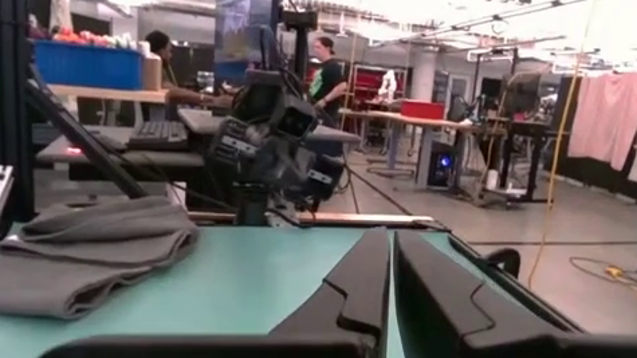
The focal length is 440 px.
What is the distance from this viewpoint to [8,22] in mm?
674

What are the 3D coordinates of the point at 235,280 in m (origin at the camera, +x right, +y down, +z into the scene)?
(-0.114, 0.141, 0.612)

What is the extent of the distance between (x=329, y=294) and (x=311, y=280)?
575 mm

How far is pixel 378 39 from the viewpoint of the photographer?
5.503 m

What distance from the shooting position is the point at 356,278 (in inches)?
3.01

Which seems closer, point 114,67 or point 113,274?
point 113,274

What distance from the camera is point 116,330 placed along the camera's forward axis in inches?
18.62

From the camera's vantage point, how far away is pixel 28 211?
75.9 centimetres

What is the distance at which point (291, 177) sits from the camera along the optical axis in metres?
0.577

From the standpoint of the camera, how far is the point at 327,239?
2.643ft

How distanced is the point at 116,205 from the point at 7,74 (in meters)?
0.256

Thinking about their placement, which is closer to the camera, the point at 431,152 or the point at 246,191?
the point at 246,191

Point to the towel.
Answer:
(63, 259)

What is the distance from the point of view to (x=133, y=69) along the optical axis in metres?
2.422

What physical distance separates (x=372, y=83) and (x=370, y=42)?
52.9 centimetres

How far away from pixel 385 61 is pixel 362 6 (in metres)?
0.746

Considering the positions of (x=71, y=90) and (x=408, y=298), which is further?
(x=71, y=90)

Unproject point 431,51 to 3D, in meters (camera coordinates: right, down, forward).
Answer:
(1.476, -1.663, 5.544)
